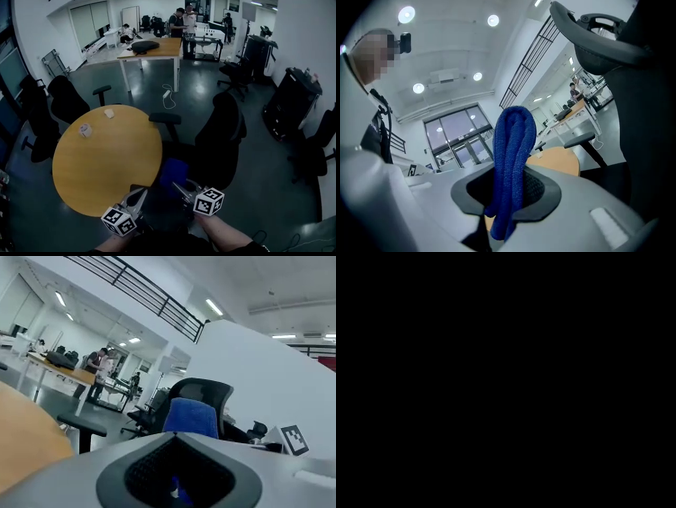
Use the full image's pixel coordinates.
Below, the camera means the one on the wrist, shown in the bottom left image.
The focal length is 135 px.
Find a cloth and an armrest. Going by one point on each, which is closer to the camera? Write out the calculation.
Cloth: pixel (192, 416), depth ≈ 20.6 cm
Armrest: pixel (84, 423), depth ≈ 55.4 cm
Depths: 20.6 < 55.4
Answer: cloth
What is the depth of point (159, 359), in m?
3.879
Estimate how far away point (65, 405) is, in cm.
213.0
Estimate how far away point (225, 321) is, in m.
3.845
